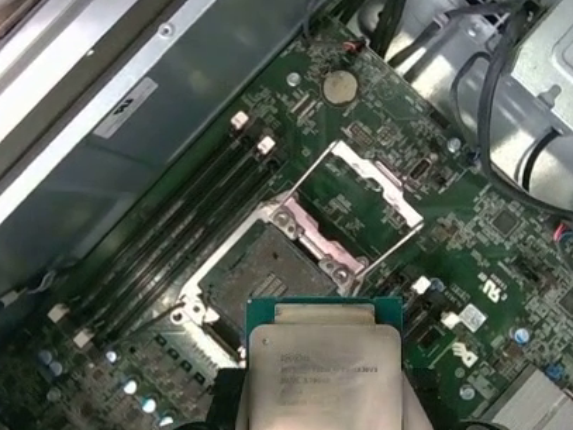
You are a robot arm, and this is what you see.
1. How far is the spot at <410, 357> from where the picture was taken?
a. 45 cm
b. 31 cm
b.
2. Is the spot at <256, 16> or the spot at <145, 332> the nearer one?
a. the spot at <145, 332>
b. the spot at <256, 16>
b.
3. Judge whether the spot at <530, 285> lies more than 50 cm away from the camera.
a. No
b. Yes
a.
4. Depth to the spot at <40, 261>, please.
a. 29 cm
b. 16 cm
a.
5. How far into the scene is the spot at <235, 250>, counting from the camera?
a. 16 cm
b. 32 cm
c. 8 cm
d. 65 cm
b.
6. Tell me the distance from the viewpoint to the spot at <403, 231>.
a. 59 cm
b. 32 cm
b.
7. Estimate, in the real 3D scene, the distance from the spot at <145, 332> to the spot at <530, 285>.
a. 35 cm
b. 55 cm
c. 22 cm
c.
